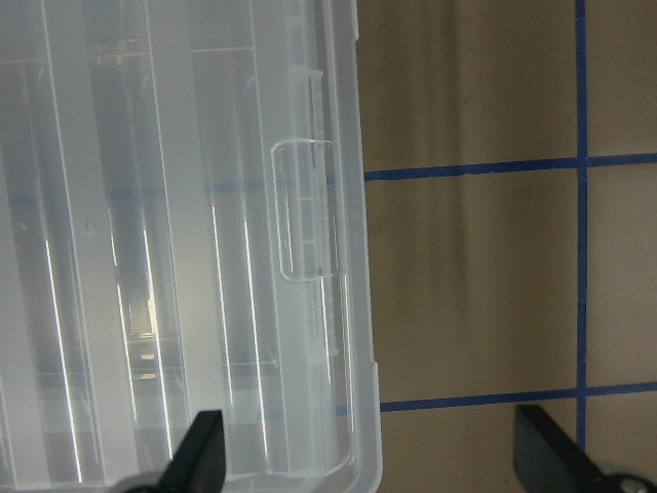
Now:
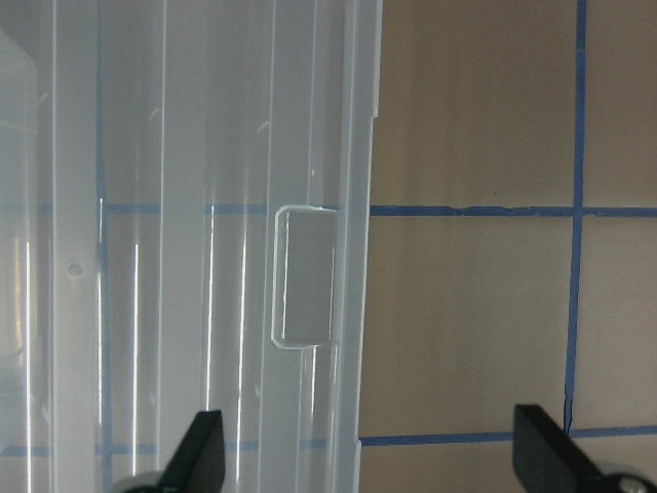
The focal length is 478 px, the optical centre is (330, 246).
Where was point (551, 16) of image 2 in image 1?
out of view
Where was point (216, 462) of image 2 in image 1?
on the gripper
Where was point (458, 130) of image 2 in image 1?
out of view
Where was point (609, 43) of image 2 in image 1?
out of view
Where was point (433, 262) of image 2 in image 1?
out of view
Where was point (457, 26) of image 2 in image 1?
out of view
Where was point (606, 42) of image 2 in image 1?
out of view
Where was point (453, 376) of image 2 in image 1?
out of view
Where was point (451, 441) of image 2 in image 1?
out of view
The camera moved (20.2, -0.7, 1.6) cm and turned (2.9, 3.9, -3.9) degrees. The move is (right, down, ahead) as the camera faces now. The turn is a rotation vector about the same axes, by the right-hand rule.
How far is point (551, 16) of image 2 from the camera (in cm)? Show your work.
Same point in image 1: out of view, so can't triangulate
Depth by eye ≈ 47.1 cm
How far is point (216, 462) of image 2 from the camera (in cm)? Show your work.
Same point in image 1: it moves with the camera, so can't triangulate
Depth by eye ≈ 13.6 cm
